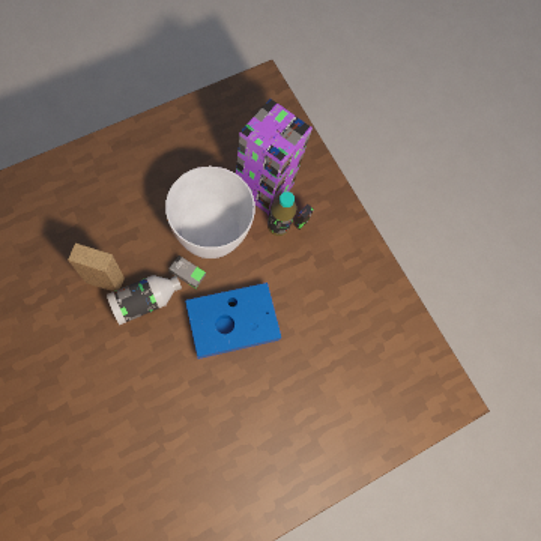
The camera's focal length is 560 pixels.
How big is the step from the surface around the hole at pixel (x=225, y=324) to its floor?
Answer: around 3.4 centimeters
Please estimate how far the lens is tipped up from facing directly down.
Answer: around 18°
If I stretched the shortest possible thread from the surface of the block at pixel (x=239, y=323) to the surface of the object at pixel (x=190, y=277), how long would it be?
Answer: around 2.9 centimeters
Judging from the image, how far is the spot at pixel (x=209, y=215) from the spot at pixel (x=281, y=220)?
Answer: around 18.4 centimeters
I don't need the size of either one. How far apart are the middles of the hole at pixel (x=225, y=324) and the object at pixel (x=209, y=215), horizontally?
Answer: around 22.6 centimeters
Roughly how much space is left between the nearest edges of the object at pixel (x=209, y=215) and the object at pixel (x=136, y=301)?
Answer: around 6.0 centimeters
